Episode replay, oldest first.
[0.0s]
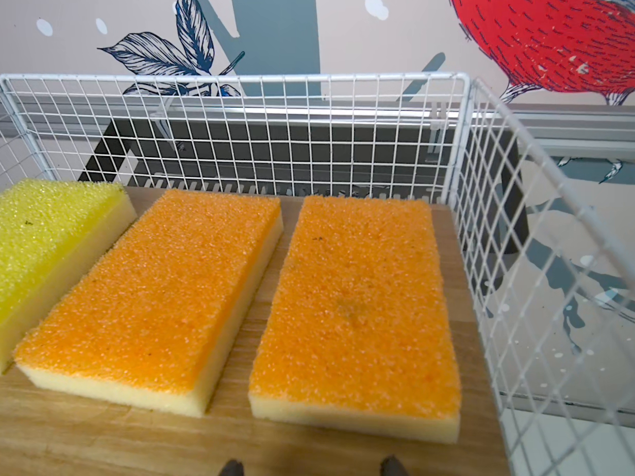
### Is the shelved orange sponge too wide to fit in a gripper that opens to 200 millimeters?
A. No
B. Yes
A

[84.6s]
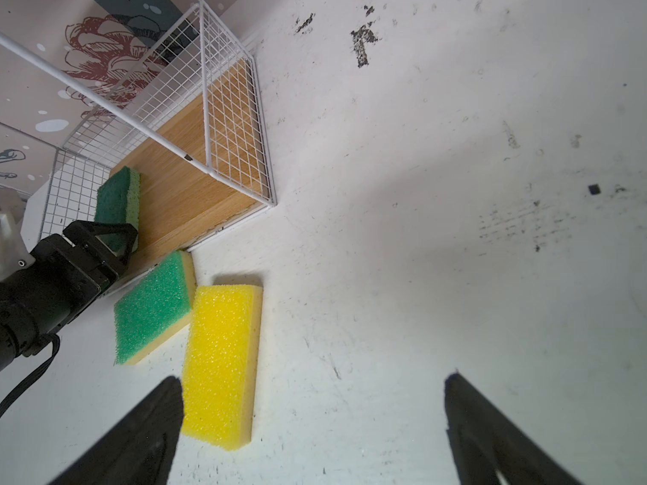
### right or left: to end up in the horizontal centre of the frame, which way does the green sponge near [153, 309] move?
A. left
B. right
B

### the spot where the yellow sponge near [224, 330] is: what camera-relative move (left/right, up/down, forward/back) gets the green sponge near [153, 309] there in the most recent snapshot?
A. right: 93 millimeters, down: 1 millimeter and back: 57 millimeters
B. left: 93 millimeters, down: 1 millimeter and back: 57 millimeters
A

